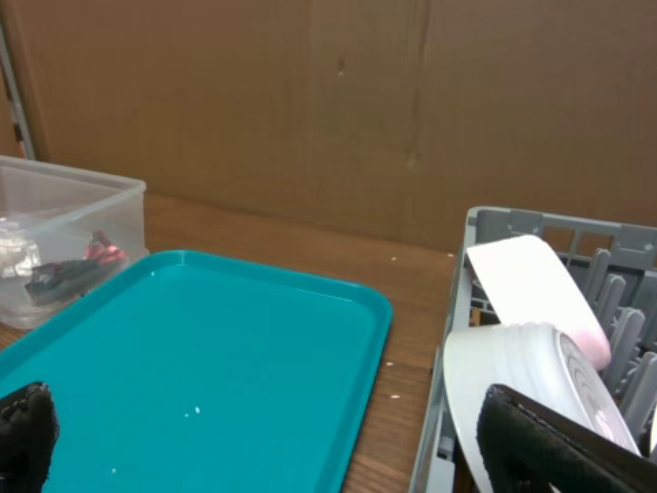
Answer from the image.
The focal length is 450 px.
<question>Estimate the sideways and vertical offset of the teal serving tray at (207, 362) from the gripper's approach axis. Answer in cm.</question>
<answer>5.3 cm to the left and 18.5 cm down</answer>
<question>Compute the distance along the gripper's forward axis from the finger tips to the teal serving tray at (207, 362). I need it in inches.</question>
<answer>9.5 in</answer>
